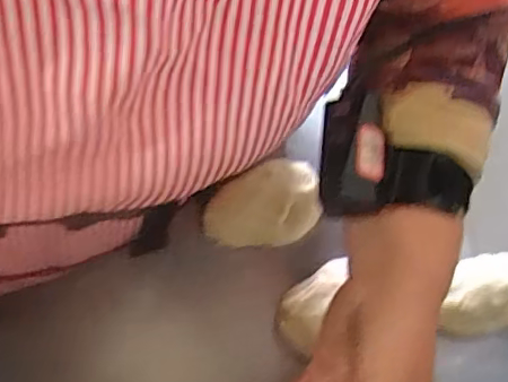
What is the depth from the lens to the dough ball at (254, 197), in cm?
49.7
